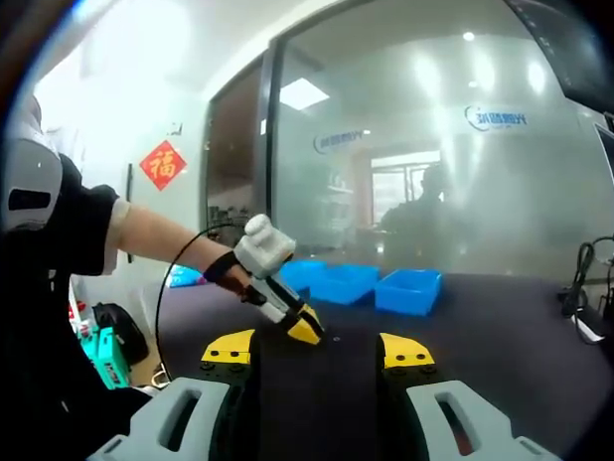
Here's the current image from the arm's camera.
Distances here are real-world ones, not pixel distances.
Q: What's the as-the-crow-flies distance from the spot at pixel 339,381 to the spot at pixel 267,333?
A: 15.8 cm
Q: Tell me the distance between the camera and the spot at pixel 271,123.
A: 104.4 cm
Q: distance from camera to the spot at pixel 339,381?
A: 18.8 cm
Q: The spot at pixel 267,333 and the spot at pixel 493,242: which one is nearer to the camera?
A: the spot at pixel 267,333
